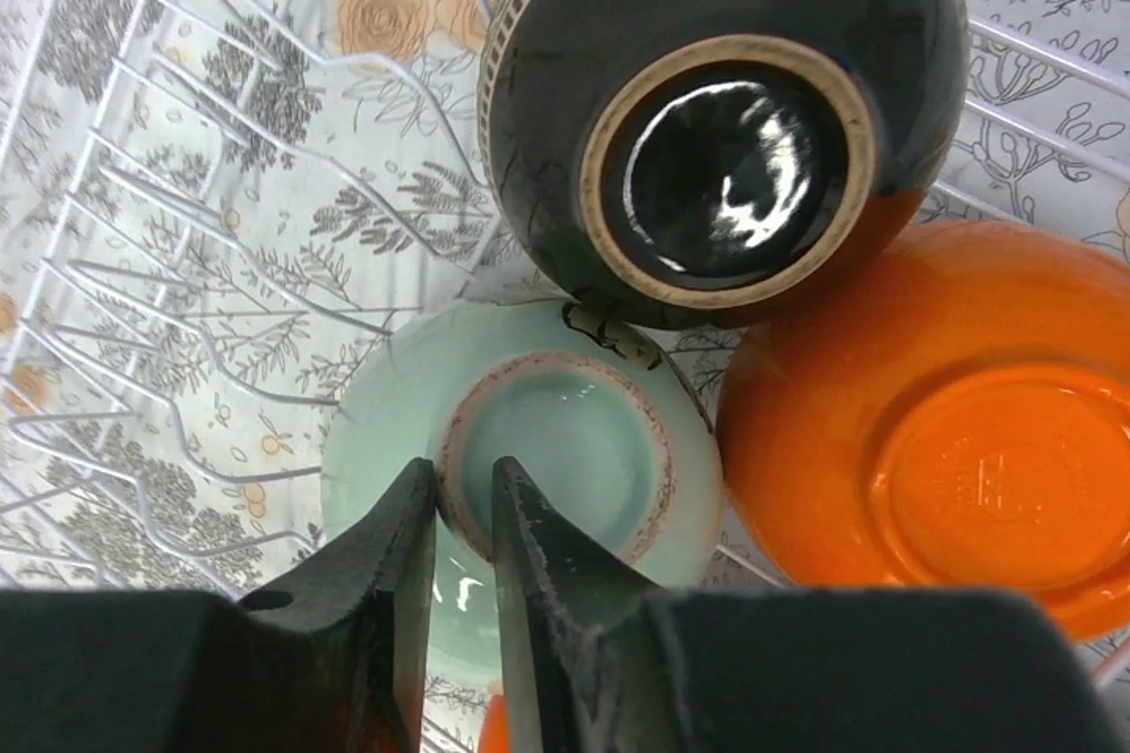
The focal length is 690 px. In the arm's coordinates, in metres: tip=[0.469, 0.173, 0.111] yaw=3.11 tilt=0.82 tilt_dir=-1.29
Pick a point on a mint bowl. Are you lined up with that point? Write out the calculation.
Mint bowl: at (551, 444)
Going straight down, the gripper lands at: (468, 468)
Gap right in the image ≈ 0.016 m
Gap up in the image ≈ 0.004 m
Image right, in the arm's axes = (cos(yaw), sin(yaw)) = (cos(3.11), sin(3.11)) = (-1.000, 0.032)
Image up, in the arm's axes = (-sin(yaw), cos(yaw)) = (-0.032, -1.000)
Move = gap right · image right + gap up · image up = 0.016 · (-1.000, 0.032) + 0.004 · (-0.032, -1.000) = (-0.016, -0.003) m
Goal = tip + move = (0.469, 0.173) + (-0.016, -0.003) = (0.453, 0.170) m
Distance to move = √((-0.016)² + (-0.003)²) = 0.016 m
Lined up (within 0.02 m)? 0.016 < 0.02, so yes
